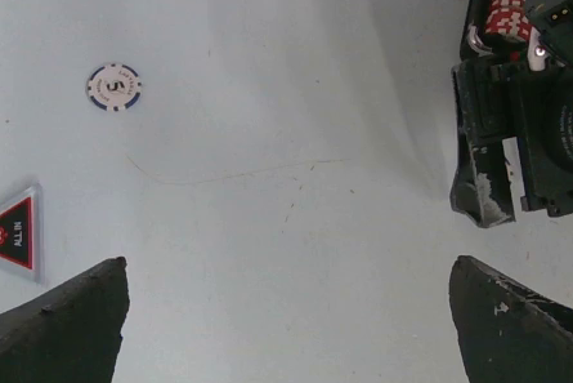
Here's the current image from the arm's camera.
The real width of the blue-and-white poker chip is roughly four centimetres.
